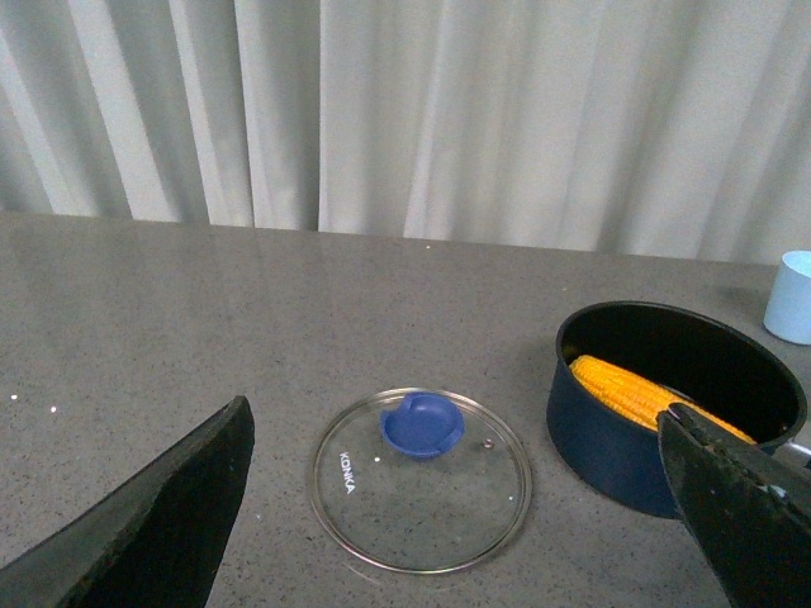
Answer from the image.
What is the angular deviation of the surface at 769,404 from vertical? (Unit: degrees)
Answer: 7
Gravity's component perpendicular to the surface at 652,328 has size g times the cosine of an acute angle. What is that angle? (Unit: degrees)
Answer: 88
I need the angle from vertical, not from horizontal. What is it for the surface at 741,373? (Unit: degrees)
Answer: 3
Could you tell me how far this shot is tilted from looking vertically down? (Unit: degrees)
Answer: 59
